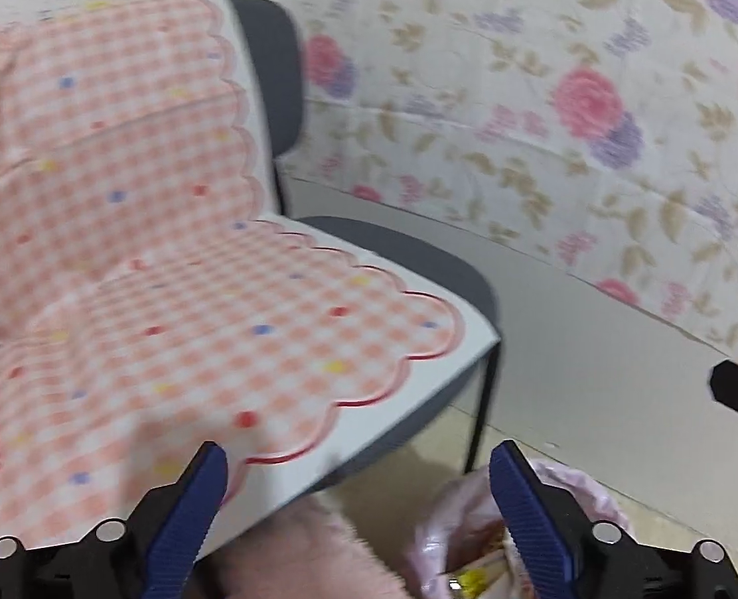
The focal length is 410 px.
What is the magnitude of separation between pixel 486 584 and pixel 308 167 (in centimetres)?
82.7

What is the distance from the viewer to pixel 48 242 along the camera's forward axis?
36.8 centimetres

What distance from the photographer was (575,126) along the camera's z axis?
0.517 m

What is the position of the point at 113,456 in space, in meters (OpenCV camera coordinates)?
(-0.168, 0.099, 0.215)

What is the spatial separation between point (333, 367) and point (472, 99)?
50.8 cm

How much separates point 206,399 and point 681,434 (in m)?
0.789

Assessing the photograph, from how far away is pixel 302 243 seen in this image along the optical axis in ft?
1.656

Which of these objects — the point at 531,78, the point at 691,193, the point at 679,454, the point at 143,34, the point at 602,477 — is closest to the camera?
the point at 143,34

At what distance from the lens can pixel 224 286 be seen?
1.367 ft

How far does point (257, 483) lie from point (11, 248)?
389 millimetres

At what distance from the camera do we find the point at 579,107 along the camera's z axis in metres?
0.499

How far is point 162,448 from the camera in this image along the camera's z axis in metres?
0.230

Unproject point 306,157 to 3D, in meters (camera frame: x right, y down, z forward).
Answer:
(-0.132, -0.311, 0.848)

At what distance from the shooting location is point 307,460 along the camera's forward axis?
0.251 m

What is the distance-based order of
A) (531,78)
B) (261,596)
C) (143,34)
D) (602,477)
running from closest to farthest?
(261,596) → (143,34) → (531,78) → (602,477)

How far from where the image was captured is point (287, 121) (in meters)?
0.545

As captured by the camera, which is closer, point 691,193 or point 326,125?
point 691,193

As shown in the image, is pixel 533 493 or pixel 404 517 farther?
pixel 404 517

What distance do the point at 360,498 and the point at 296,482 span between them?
527 millimetres

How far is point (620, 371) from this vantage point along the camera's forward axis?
0.621m

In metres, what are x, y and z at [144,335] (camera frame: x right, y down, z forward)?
(-0.201, 0.028, 0.328)

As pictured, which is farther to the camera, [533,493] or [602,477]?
[602,477]

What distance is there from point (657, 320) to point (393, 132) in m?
0.560
